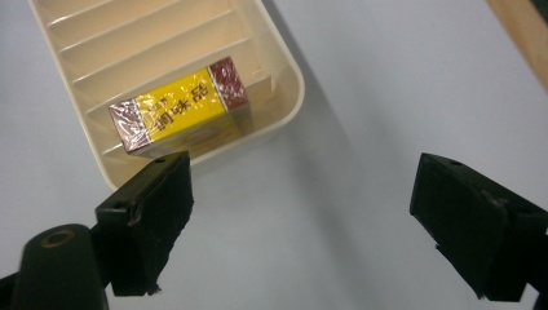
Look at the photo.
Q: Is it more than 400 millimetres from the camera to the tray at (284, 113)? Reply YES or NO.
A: NO
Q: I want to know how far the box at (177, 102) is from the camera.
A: 123 millimetres
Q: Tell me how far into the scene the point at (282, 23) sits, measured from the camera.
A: 264 millimetres
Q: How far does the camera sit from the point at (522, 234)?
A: 60 millimetres
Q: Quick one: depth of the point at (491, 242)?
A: 64 millimetres
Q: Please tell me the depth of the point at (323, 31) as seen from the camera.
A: 264 millimetres
